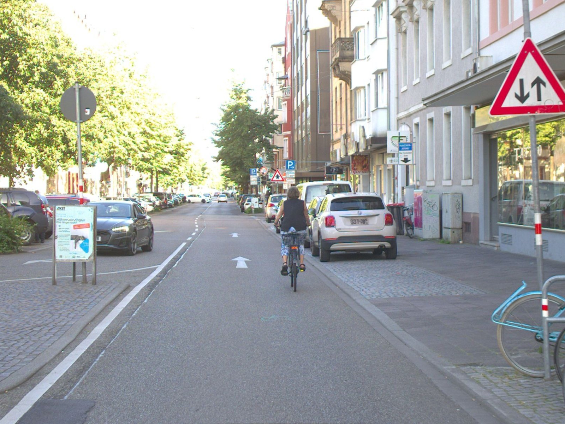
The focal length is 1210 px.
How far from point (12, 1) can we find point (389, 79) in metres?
16.9

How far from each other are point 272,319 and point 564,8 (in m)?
11.8

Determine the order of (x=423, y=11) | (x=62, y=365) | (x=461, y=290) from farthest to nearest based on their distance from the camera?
1. (x=423, y=11)
2. (x=461, y=290)
3. (x=62, y=365)

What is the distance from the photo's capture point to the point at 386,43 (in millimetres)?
48690

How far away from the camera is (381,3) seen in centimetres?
5389

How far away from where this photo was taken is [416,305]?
1708cm

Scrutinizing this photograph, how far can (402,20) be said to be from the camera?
46676mm

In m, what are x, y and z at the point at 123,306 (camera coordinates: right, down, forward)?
(-2.16, 1.28, 16.45)

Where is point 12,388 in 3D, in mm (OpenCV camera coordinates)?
(-2089, 1354, 9335)

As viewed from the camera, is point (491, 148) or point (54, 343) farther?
point (491, 148)

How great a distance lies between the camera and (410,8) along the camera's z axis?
1714 inches

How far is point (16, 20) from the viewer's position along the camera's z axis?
3892 centimetres

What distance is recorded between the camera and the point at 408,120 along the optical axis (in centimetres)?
4614

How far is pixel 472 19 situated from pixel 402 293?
16.5 metres

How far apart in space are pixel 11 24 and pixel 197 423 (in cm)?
3299

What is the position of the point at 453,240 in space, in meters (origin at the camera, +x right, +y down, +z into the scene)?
(4.88, 0.80, 34.59)

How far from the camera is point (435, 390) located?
992 cm

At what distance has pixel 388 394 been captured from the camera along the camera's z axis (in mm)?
9576

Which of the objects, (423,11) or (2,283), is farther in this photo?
(423,11)

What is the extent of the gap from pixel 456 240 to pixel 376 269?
32.7ft

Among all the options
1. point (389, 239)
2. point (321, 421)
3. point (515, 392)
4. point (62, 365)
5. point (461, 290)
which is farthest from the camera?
point (389, 239)

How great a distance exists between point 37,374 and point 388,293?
9.54 metres

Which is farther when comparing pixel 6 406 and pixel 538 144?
pixel 538 144
